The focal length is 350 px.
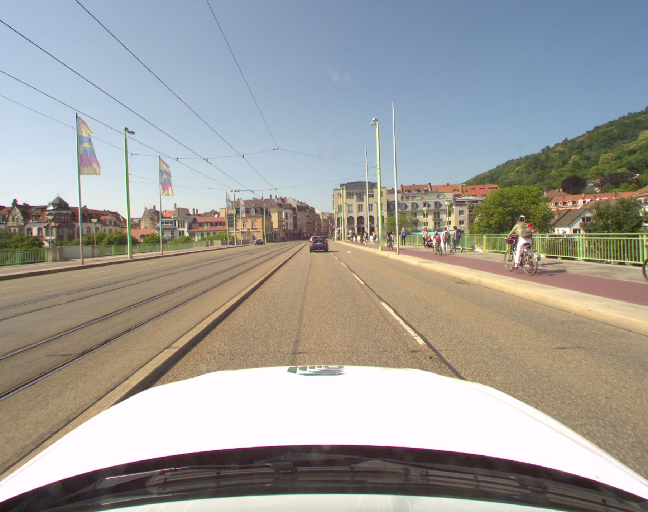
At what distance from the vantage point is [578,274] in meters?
10.2

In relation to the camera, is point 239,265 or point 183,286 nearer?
point 183,286

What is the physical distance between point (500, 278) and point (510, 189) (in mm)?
62792

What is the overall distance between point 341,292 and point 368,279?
2.72m

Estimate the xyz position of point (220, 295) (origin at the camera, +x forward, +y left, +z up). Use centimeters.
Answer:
(839, 252, -95)

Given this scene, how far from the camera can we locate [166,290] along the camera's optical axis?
31.5 ft

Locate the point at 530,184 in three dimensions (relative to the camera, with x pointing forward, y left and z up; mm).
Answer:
(63356, -37057, 12717)

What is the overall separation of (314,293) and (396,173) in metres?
15.5

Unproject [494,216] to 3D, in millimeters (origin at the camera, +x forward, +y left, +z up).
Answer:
(61072, -29435, 6937)

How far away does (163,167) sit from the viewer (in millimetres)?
33934

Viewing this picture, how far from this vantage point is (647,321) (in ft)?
17.2

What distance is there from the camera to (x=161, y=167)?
33.8m

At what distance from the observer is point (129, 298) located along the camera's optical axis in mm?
8458

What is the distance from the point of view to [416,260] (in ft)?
56.0

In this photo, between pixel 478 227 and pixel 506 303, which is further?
pixel 478 227

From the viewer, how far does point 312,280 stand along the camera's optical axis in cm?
1192

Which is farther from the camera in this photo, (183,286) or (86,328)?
(183,286)

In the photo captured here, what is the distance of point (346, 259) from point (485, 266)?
33.5ft

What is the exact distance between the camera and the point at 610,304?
6340 millimetres

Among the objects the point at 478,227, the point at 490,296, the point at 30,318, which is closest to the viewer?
the point at 30,318

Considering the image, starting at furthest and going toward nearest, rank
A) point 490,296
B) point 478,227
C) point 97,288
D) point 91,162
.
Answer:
point 478,227
point 91,162
point 97,288
point 490,296

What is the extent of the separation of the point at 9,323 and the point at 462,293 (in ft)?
31.3

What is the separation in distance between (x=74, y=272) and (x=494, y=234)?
77.3ft
